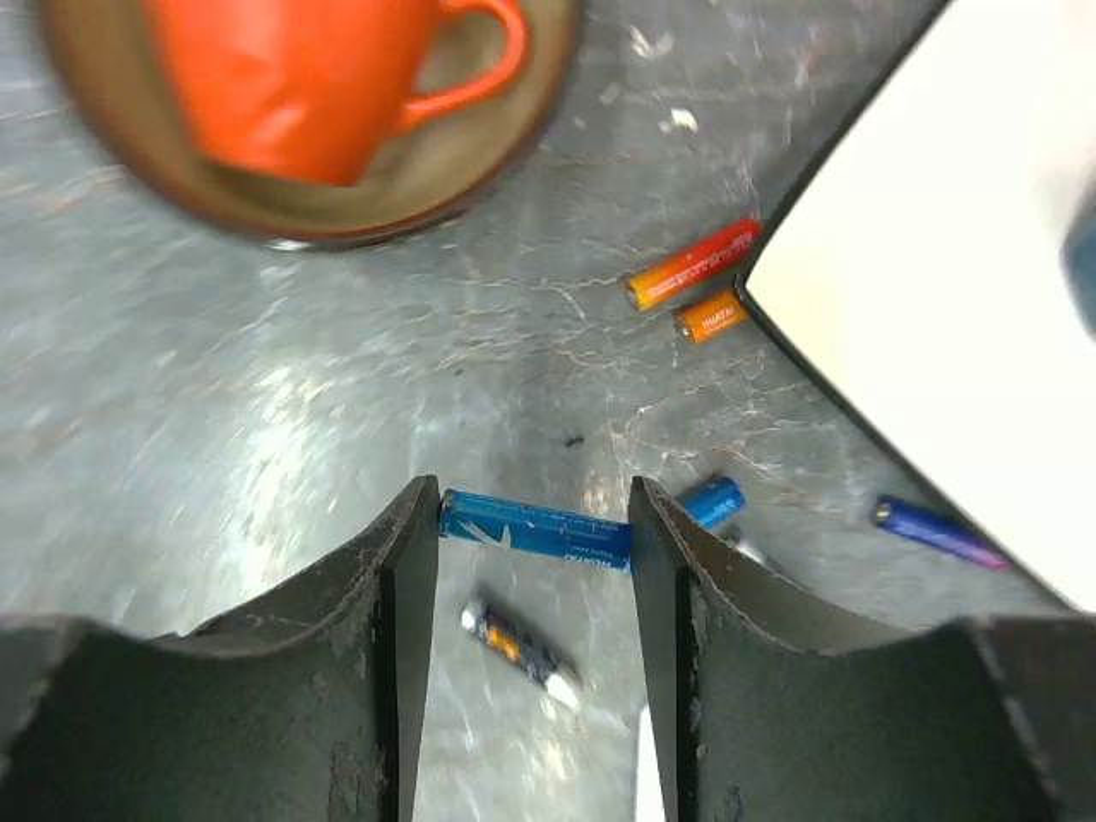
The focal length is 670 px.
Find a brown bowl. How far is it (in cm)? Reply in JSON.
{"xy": [423, 178], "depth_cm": 16.1}
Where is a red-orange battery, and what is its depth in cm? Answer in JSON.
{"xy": [721, 249], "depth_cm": 19.4}
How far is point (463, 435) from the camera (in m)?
0.199
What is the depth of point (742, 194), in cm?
20.4
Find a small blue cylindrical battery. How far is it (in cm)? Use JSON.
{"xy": [716, 497], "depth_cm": 19.9}
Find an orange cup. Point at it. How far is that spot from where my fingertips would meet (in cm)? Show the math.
Where the fingertips would meet: at (534, 494), depth: about 14.9 cm
Orange cup: at (295, 89), depth: about 13.5 cm
Ahead = object depth - fingertip depth = 13.5 - 14.9 = -1.4 cm
Right of the fingertips: about -4.9 cm
Down from the fingertips: about -8.4 cm
Total distance = sqrt(ahead^2 + right^2 + down^2) = sqrt((-1.4)^2 + (-4.9)^2 + (-8.4)^2) = 9.8 cm
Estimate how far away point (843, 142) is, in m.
0.187
